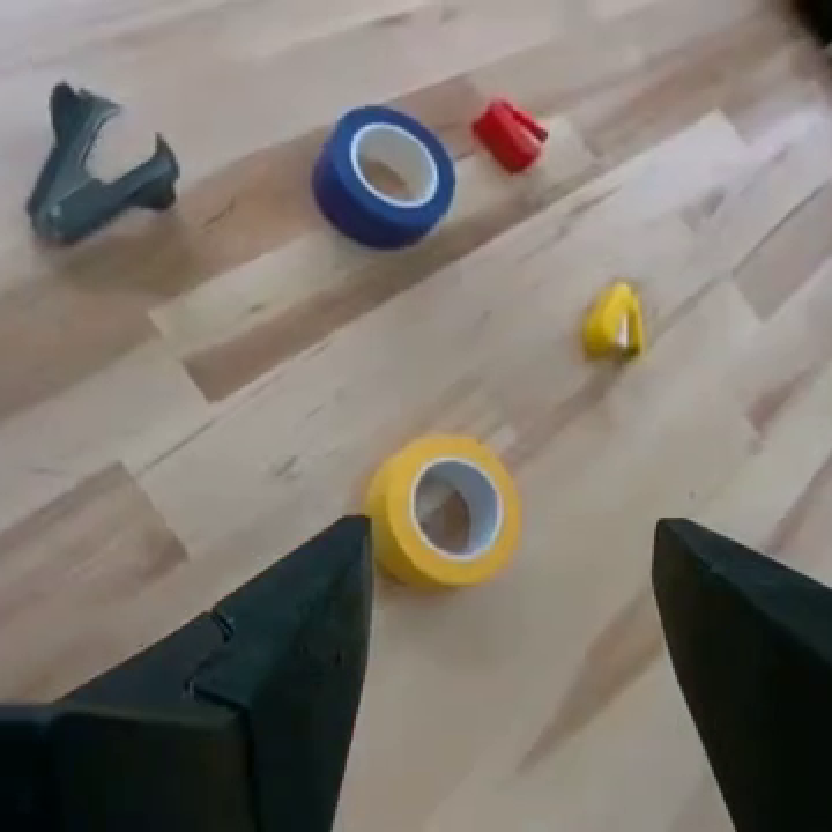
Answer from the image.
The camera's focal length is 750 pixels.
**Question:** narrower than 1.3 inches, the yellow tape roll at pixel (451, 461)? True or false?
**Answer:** False.

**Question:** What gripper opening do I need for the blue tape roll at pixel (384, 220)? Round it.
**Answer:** 6 centimeters.

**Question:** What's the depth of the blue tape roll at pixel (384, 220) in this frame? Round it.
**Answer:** 34 centimeters.

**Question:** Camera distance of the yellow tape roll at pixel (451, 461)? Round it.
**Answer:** 32 centimeters.

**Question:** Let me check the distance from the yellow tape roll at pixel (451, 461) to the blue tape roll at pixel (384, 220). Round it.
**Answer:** 11 centimeters.

